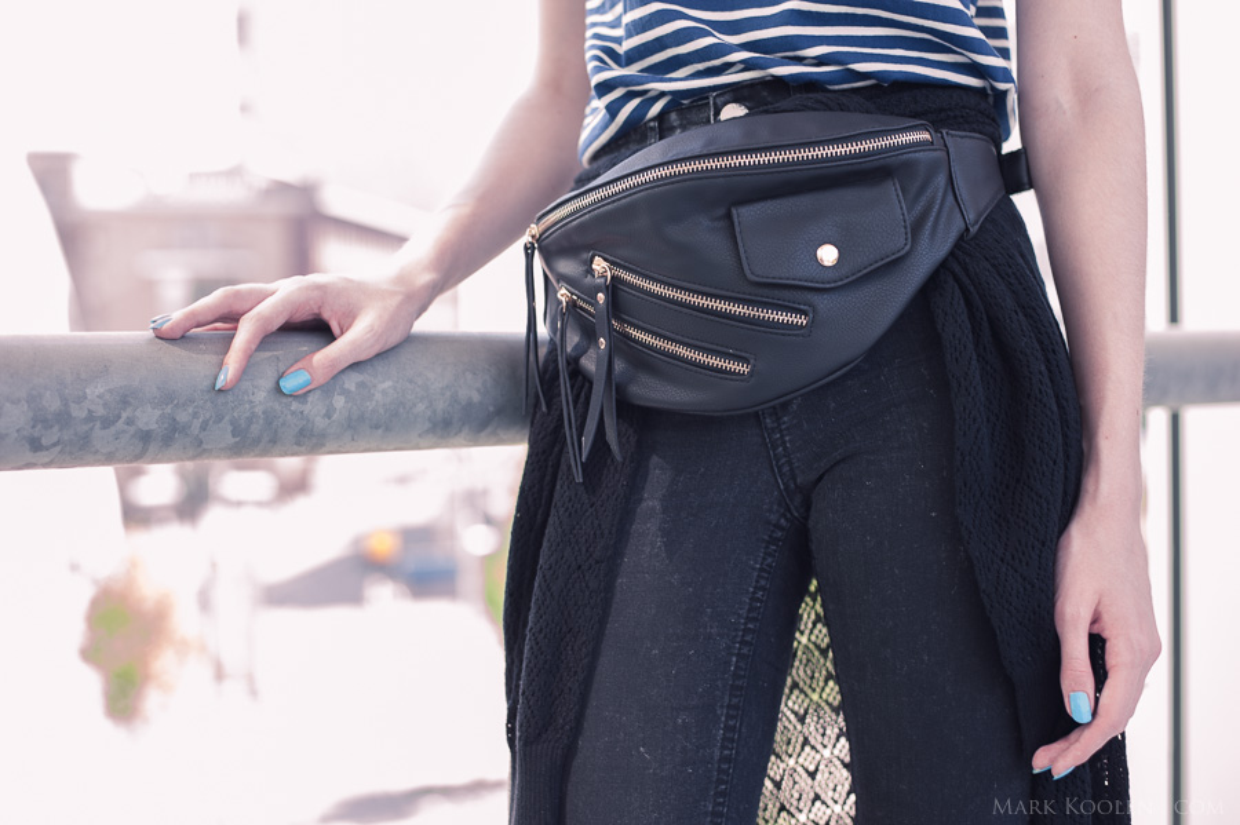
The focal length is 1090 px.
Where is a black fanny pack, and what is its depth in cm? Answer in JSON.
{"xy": [748, 256], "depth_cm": 65.8}
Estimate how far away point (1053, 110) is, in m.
0.739
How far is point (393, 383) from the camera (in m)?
0.726
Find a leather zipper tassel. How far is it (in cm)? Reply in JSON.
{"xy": [602, 368], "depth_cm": 70.2}
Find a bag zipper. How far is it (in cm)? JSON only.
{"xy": [735, 163], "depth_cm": 65.7}
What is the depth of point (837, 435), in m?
0.676
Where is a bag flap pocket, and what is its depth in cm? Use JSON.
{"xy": [823, 233], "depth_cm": 66.0}
